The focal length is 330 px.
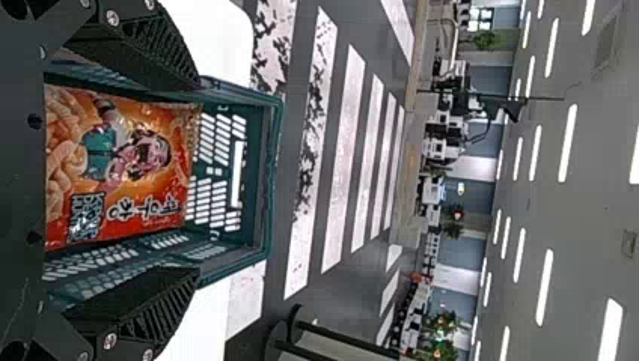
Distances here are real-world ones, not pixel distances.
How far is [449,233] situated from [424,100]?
8663mm

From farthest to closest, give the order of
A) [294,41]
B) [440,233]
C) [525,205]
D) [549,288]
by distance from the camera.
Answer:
[440,233] > [525,205] > [549,288] > [294,41]

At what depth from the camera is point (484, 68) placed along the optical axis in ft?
42.541

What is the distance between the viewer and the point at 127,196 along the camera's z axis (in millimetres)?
353

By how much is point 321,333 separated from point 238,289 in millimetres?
1064

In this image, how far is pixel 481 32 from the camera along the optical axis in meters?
12.901

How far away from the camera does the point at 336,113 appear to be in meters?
3.013

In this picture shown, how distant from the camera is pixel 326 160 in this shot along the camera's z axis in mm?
2940

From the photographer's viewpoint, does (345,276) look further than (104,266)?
Yes

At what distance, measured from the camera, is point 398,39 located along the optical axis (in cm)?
491.7

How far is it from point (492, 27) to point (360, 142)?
40.515ft

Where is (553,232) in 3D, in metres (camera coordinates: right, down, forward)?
(3.881, 0.889, 5.369)

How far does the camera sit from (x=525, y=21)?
11.364 m

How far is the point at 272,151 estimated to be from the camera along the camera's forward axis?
0.401 meters

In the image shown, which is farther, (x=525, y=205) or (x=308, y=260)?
(x=525, y=205)

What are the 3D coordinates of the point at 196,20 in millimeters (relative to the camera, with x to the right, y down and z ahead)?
(-185, -239, 487)

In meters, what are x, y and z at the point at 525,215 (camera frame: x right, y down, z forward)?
(4.742, 0.854, 7.489)

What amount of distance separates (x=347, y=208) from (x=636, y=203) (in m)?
2.789

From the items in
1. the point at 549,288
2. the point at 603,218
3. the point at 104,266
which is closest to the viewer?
the point at 104,266

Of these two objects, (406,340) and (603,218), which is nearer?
(603,218)

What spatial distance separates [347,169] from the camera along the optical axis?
353.5 cm

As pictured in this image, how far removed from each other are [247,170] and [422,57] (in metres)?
7.177

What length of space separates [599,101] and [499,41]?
9987 mm
